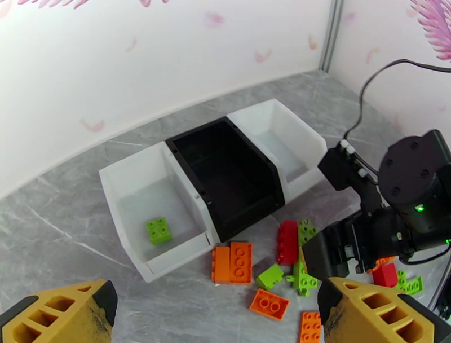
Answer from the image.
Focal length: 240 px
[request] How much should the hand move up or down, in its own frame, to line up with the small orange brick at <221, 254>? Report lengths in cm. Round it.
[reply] 15 down
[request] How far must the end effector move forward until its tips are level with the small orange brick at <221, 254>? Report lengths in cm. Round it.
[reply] 18
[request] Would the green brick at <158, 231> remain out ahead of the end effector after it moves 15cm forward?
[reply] yes
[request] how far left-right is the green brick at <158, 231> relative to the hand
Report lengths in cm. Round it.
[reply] 9 left
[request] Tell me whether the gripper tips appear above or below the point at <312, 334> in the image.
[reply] above
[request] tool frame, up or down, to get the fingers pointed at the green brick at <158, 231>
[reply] down
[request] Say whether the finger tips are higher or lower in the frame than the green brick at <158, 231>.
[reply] lower
